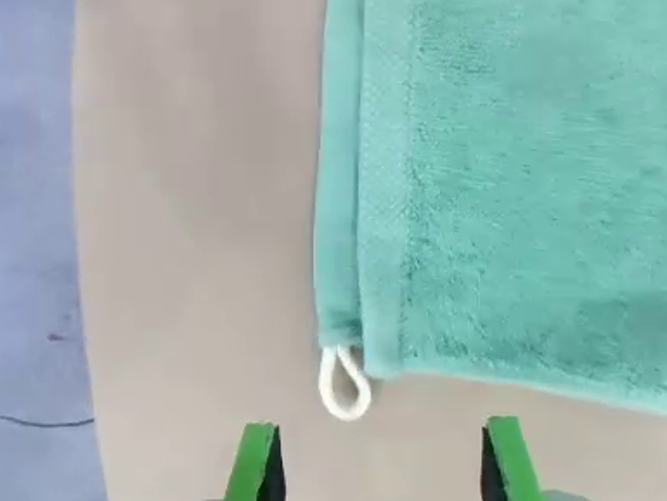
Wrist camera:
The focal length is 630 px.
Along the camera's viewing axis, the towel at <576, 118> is 201 millimeters out.
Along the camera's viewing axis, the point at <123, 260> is 254 millimeters out.
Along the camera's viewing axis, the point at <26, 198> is 1292 millimeters out.
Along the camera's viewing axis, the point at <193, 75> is 225 millimeters out.
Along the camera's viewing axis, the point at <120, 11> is 223 millimeters out.
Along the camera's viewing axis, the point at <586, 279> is 216 millimeters out.
